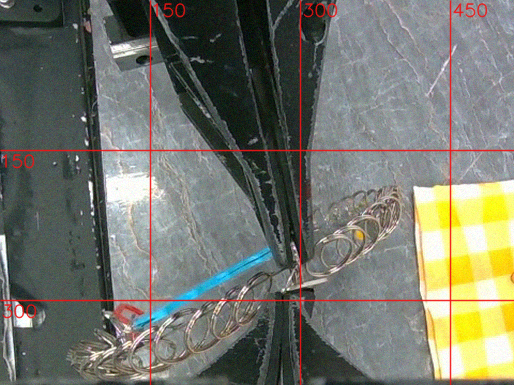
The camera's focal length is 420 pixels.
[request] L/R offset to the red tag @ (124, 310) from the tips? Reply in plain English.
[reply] That's 4.7 inches to the left.
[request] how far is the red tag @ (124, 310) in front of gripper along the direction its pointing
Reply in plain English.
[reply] I'd say 3.3 inches.
